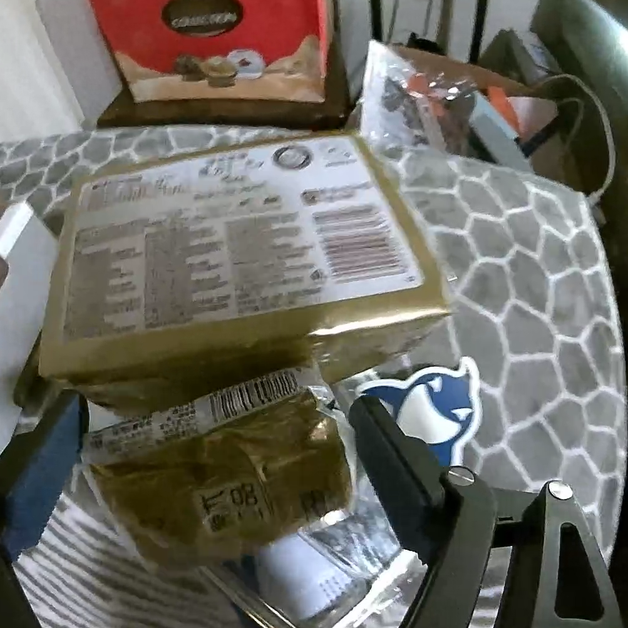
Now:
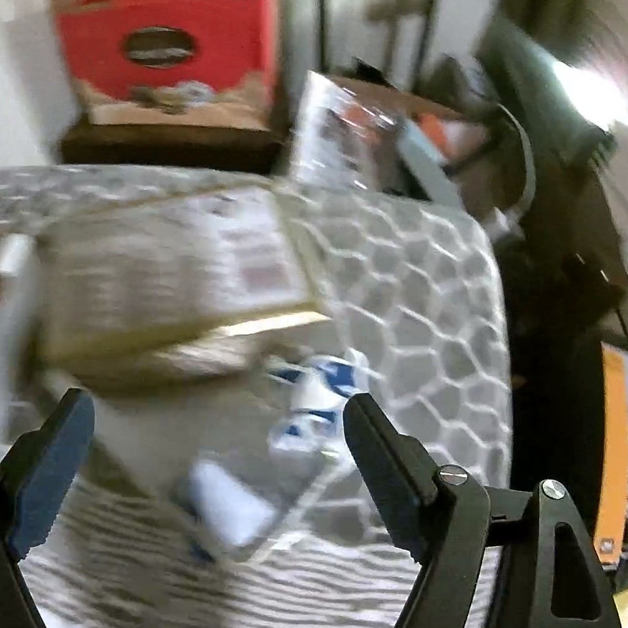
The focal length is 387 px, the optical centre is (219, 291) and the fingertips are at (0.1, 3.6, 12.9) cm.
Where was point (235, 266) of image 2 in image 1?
[314, 238]
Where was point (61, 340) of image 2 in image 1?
[68, 341]
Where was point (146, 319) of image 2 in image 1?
[182, 310]
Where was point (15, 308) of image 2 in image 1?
[17, 297]
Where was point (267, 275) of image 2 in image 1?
[364, 251]
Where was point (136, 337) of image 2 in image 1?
[172, 336]
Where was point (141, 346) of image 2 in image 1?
[180, 349]
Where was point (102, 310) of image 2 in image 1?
[122, 298]
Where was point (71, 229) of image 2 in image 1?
[88, 192]
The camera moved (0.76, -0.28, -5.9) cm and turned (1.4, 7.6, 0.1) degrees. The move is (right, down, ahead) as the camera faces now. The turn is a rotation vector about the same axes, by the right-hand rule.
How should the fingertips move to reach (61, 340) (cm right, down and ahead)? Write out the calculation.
Same point in image 1: (68, 341)
Lens distortion: small
Corrected for the turn = (68, 341) rotated by (-1.4, -7.6, -0.1) degrees = (5, 355)
Disparity in x = 5 - 61 = -56 px
Pixels from centre = 5 - 219 = -214 px
Depth = (focal length × move right - pixels from centre × move ahead) / disparity = (387 × 0.76 - (-214) × (-5.9)) / (-56) = (294.12 - 1262.6) / (-56) = -968.48 / (-56) = 17.3 cm
Right of the camera ≈ -7.5 cm
Down from the camera ≈ 2.4 cm
Offset = (right, down, depth) - fingertips = (-7.5, 2.4, 17.3) - (0.1, 3.6, 12.9) = (-7.6, -1.2, 4.4) cm
Is that point where the fingertips would close? no
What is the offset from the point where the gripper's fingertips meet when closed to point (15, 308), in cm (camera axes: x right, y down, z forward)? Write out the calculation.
Same point in image 1: (17, 297)
Lens distortion: noticeable, but triangulation still works here
Corrected for the turn = (17, 297) rotated by (-1.4, -7.6, -0.1) degrees = (-54, 308)
Disparity in x = -54 - 15 = -69 px
Pixels from centre = -54 - 219 = -273 px
Depth = (focal length × move right - pixels from centre × move ahead) / disparity = (387 × 0.76 - (-273) × (-5.9)) / (-69) = (294.12 - 1610.7) / (-69) = -1316.58 / (-69) = 19.1 cm
Right of the camera ≈ -11.1 cm
Down from the camera ≈ 0.9 cm
Offset = (right, down, depth) - fingertips = (-11.1, 0.9, 19.1) - (0.1, 3.6, 12.9) = (-11.2, -2.7, 6.2) cm
Is that point where the fingertips would close? no
